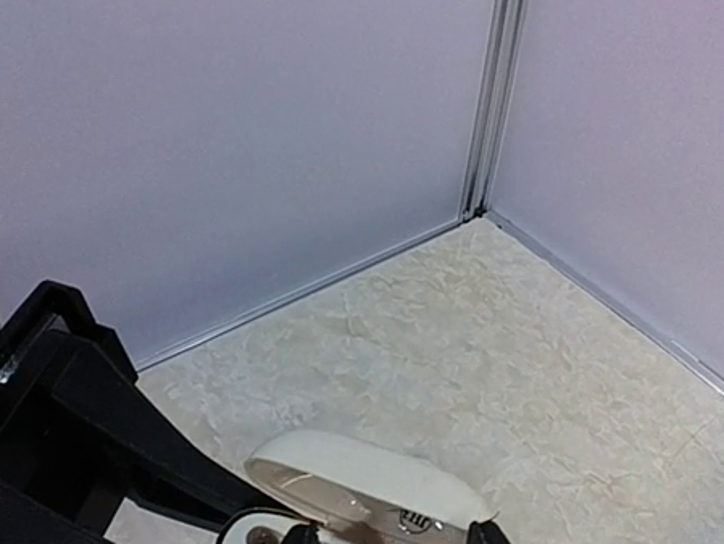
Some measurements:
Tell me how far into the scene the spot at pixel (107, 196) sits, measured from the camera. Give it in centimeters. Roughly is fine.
Depth: 48 centimeters.
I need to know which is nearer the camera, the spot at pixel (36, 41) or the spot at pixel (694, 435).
That would be the spot at pixel (36, 41).
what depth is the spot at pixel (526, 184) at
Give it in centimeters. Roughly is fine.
Around 76 centimeters.
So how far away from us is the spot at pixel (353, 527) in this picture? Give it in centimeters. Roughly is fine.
Estimated at 11 centimeters.
